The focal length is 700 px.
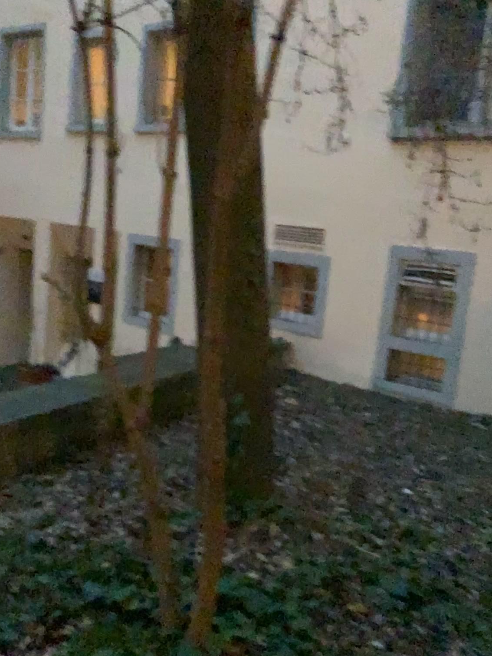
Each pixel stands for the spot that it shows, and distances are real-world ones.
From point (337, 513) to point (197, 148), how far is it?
178 cm

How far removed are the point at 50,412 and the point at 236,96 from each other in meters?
2.35

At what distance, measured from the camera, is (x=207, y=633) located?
2111mm

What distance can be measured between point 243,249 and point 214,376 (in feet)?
4.23

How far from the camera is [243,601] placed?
7.56 feet

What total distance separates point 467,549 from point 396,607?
0.69 meters

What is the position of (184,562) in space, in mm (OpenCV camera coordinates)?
(-200, 762, 2244)

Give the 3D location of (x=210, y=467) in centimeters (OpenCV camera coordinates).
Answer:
(-10, 38, 188)

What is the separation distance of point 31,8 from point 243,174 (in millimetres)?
1043

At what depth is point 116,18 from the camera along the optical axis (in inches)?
76.8

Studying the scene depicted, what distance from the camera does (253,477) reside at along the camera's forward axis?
117 inches

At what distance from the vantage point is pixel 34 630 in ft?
7.45

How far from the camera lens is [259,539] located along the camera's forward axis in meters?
2.83

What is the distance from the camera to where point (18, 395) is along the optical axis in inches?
166

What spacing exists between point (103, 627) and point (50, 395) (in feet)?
7.51

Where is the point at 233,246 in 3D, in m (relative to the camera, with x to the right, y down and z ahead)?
(-0.06, -0.36, 3.08)

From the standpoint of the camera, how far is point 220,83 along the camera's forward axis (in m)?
2.98

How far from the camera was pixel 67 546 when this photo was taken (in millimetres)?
2923
